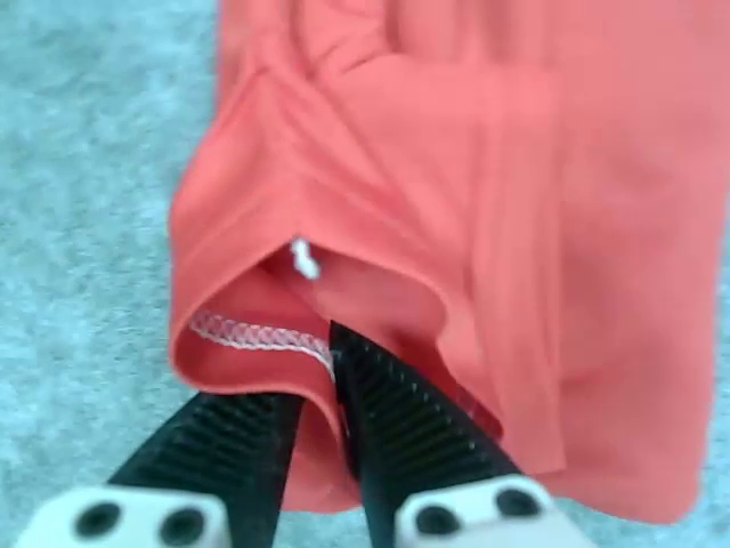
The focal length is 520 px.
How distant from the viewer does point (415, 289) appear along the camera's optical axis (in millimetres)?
146

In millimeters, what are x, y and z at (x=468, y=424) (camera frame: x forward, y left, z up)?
(97, -21, -29)

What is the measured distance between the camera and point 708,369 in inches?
6.12

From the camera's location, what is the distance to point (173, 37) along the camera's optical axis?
0.412 ft

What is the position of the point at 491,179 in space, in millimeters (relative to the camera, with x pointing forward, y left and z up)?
(140, -36, 23)

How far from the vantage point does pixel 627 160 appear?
0.139 meters

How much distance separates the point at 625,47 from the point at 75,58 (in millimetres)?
134

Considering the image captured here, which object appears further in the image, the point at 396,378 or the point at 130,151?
the point at 130,151

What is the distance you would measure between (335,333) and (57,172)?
84 millimetres

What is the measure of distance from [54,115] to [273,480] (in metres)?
0.104

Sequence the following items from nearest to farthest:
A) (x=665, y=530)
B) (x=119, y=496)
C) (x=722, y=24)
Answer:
(x=119, y=496) → (x=722, y=24) → (x=665, y=530)

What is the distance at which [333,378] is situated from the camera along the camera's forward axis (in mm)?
124

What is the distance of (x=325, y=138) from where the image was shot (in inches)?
4.99

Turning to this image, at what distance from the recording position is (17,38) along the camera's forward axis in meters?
0.123

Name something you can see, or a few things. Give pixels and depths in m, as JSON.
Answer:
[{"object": "red shirt", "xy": [376, 172], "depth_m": 0.134}]

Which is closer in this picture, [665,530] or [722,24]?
[722,24]

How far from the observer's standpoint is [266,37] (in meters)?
0.119

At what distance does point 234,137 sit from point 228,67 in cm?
1.6
